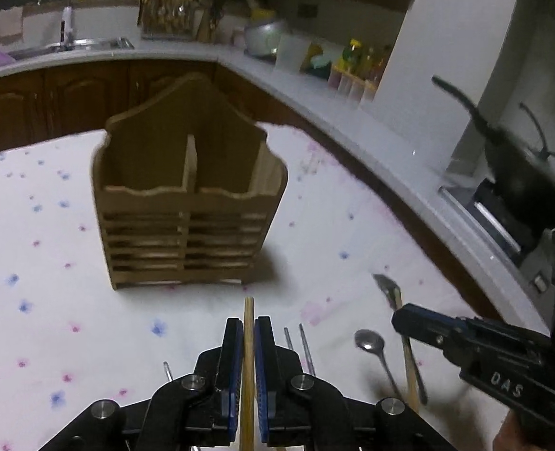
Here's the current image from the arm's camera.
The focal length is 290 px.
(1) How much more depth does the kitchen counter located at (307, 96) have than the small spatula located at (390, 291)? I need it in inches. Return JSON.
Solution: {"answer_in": 18.4}
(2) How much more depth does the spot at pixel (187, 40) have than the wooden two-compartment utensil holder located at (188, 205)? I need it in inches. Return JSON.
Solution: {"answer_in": 42.5}
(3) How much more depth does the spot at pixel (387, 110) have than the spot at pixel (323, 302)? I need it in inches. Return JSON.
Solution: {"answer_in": 21.6}
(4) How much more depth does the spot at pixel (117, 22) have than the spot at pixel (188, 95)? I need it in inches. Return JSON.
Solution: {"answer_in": 34.7}
